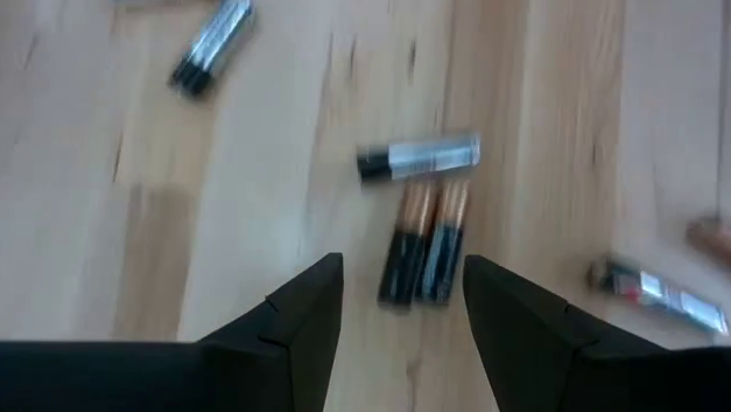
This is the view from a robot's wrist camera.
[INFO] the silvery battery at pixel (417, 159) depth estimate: 0.16 meters
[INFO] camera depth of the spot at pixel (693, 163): 0.16 meters
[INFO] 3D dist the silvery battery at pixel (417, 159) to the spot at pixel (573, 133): 0.07 meters
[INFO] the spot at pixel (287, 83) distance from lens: 0.17 meters
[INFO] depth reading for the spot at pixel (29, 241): 0.16 meters
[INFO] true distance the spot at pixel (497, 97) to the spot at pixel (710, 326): 0.13 meters
